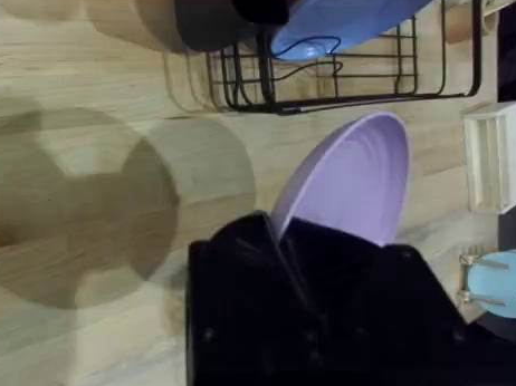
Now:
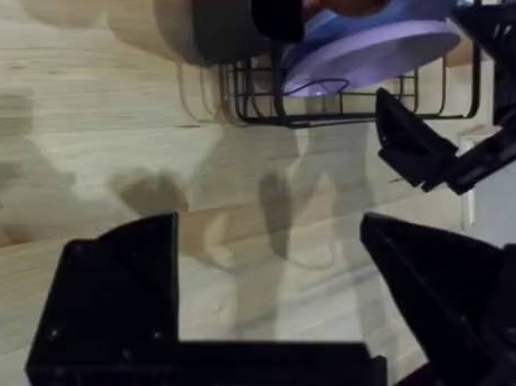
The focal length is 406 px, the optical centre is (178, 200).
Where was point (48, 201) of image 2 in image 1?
[34, 201]
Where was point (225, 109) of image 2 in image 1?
[214, 98]
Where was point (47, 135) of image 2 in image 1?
[29, 133]
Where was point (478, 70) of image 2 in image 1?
[479, 46]
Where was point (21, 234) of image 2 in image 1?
[8, 236]
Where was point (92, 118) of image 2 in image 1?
[75, 114]
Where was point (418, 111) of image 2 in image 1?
[417, 91]
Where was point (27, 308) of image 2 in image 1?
[18, 310]
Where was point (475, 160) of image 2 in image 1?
moved
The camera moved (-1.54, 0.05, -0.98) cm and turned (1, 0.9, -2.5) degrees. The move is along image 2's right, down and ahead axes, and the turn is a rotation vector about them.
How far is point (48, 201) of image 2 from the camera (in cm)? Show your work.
Same point in image 1: (34, 201)
Lens distortion: small
Without the rotation = (34, 201) rotated by (-1, -0.9, 2.5) degrees = (27, 202)
Parallax in x = 27 − 48 = -21 px
Pixels from centre = 27 − 178 = -151 px
Depth = (focal length × move right − pixels from centre × move ahead) ÷ parallax = (406 × (-1.54) − (-151) × (-0.98)) ÷ (-21) = (-625.24 − 147.98) ÷ (-21) = -773.22 ÷ (-21) = 36.8 cm
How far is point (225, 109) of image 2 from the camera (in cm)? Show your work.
Same point in image 1: (214, 98)
Lens distortion: small
Without the rotation = (214, 98) rotated by (-1, -0.9, 2.5) degrees = (212, 107)
Parallax in x = 212 − 225 = -13 px
Pixels from centre = 212 − 178 = 34 px
Depth = (focal length × move right − pixels from centre × move ahead) ÷ parallax = (406 × (-1.54) − 34 × (-0.98)) ÷ (-13) = (-625.24 − (-33.32)) ÷ (-13) = -591.92 ÷ (-13) = 45.5 cm
